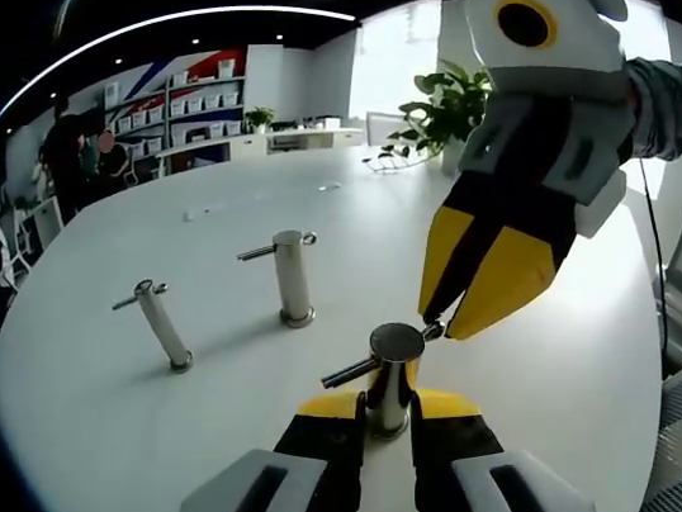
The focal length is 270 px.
Q: Range to the held pin at pixel [393, 374] in cm?
A: 8.8
Q: Please compute the straight-line distance between the point at [200, 299] and the held pin at pixel [393, 374]. In cm, please.
A: 18.8
Q: Assess if the point at [411, 117] is at a larger distance from the camera than the point at [200, 299]. Yes or no?
A: Yes.
Q: Say which is nearer to the lens: the point at [231, 425] or the point at [213, 465].
A: point at [213, 465]
Q: Depth-wise, the point at [374, 140] or the point at [467, 103]: which comes first?
A: point at [467, 103]
